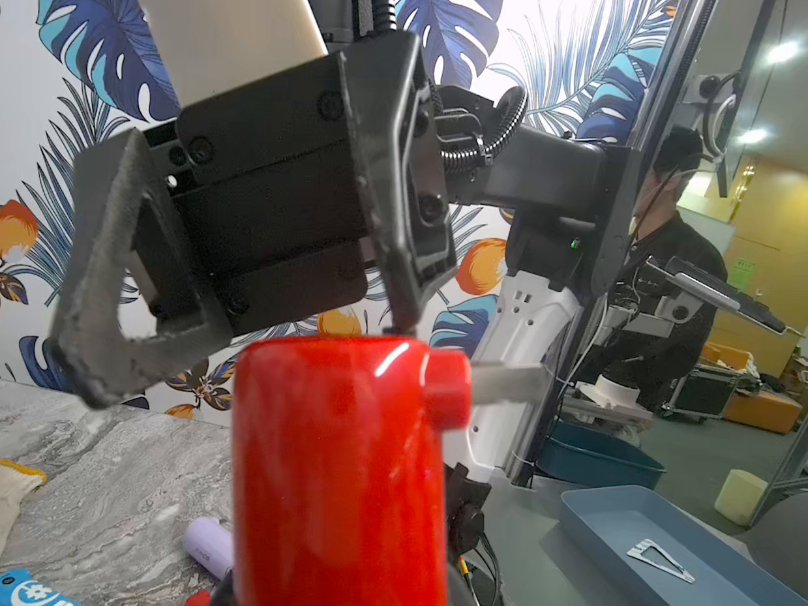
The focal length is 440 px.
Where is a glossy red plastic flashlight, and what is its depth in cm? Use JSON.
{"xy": [344, 411], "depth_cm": 6.1}
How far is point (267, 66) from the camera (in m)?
0.143
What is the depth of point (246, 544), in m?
0.064
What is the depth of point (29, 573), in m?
0.382
